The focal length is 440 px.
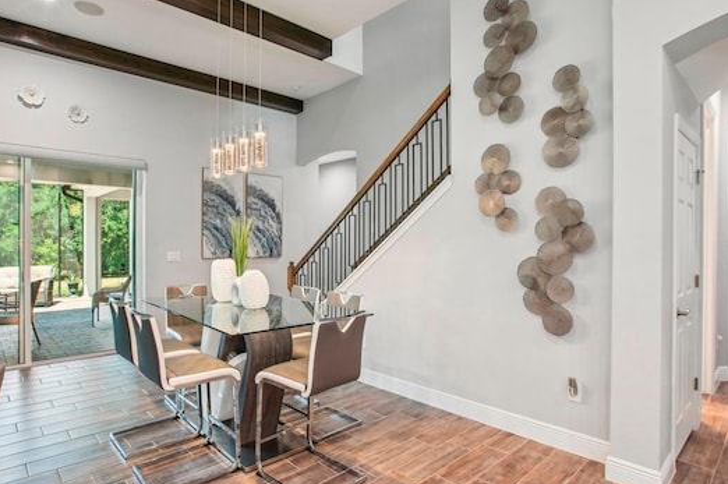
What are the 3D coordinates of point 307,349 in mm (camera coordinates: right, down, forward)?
(-437, 821, 3284)

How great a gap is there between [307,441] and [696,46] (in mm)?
3291

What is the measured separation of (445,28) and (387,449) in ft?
14.0

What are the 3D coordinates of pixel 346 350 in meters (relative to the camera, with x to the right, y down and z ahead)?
(-0.11, 0.66, 2.62)

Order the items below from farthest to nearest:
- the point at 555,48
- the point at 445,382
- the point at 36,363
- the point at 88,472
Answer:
the point at 36,363, the point at 445,382, the point at 555,48, the point at 88,472

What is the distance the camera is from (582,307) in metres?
2.90

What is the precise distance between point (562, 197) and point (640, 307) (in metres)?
0.81

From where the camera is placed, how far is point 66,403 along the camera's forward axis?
3.45 m

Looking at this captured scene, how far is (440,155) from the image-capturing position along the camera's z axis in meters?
4.58

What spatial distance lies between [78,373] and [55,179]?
2171 millimetres

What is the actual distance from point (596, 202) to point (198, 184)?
4.60 meters

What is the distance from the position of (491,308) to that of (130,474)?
2.62 meters

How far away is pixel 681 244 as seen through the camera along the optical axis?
112 inches

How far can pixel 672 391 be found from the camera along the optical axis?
2659mm

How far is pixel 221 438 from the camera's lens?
2898 millimetres

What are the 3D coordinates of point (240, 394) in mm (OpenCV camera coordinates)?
(-813, 998, 2782)

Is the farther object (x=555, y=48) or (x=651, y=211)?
(x=555, y=48)

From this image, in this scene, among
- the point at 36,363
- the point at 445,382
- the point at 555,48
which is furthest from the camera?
the point at 36,363

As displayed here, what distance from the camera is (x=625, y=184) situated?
258 cm

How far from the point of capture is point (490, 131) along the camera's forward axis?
11.0 feet

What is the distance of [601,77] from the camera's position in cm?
284

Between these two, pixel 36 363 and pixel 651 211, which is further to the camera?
pixel 36 363
